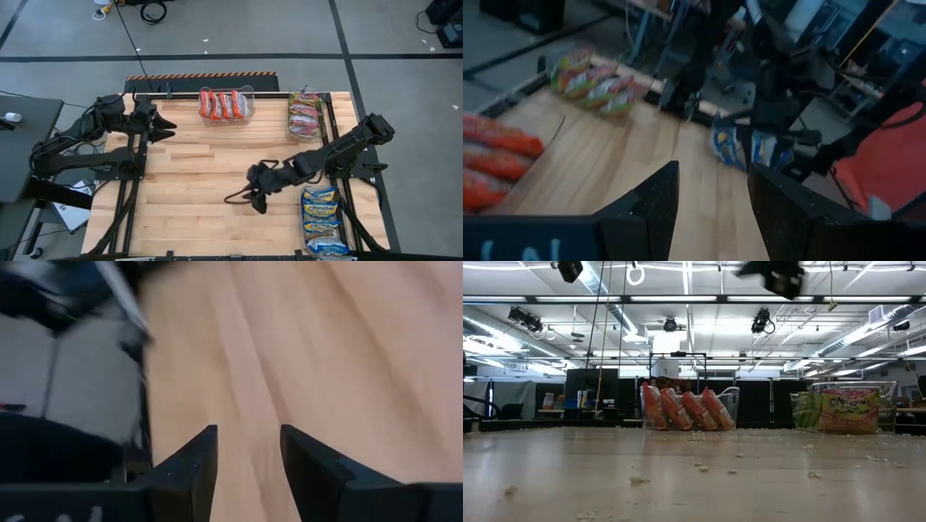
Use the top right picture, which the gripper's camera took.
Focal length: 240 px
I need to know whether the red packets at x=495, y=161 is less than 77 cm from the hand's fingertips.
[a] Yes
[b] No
a

